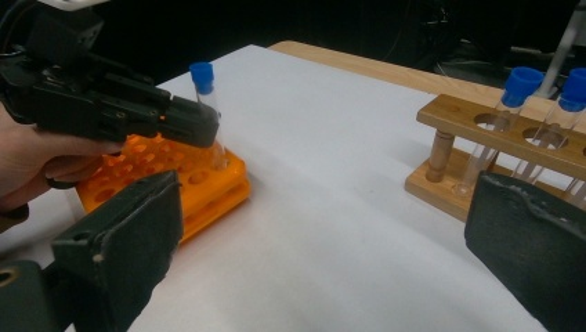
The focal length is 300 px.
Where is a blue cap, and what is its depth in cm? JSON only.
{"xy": [201, 68], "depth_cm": 21.6}
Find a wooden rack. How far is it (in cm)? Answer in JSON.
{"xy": [452, 114], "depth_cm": 21.5}
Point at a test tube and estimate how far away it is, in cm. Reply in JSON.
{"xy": [525, 78], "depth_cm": 17.2}
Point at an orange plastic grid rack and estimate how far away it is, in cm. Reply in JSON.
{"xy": [214, 188], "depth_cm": 24.8}
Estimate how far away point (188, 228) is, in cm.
25.3
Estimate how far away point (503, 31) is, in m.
1.416
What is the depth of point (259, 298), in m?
0.220
